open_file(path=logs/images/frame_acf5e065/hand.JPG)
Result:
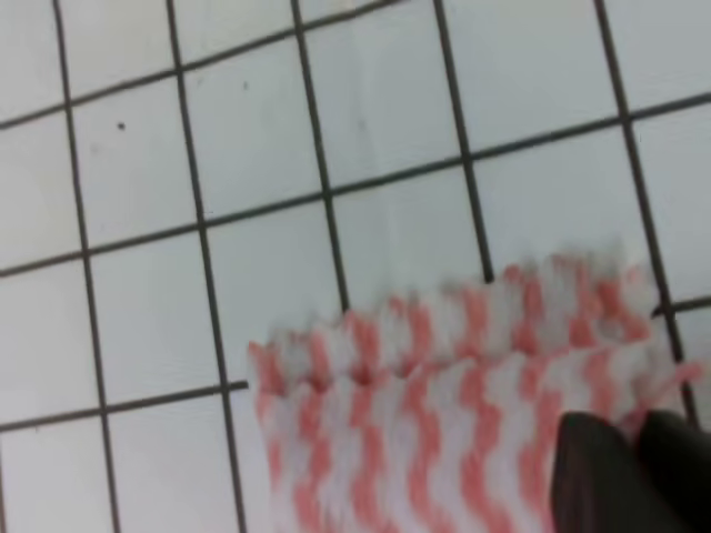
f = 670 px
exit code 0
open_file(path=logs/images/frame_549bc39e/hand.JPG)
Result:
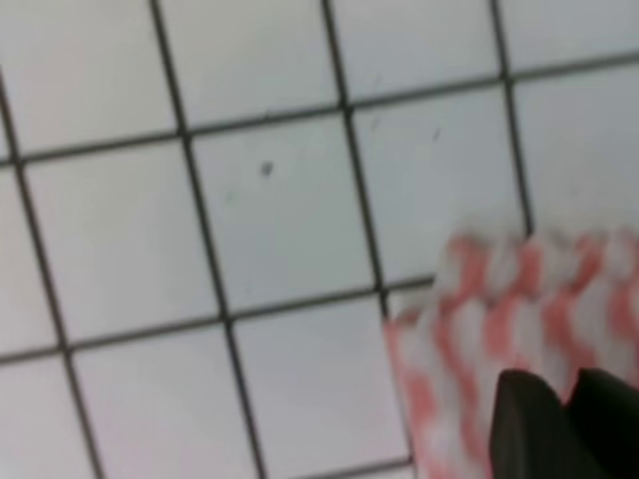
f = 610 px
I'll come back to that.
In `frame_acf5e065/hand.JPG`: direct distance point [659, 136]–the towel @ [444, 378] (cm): 8.5
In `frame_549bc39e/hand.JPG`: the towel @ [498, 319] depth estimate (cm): 15.4
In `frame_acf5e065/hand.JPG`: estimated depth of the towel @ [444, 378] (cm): 16.7
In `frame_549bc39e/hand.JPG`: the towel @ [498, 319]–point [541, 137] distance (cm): 5.2
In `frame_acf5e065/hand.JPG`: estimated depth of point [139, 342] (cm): 22.4
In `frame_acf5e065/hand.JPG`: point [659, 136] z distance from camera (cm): 17.7
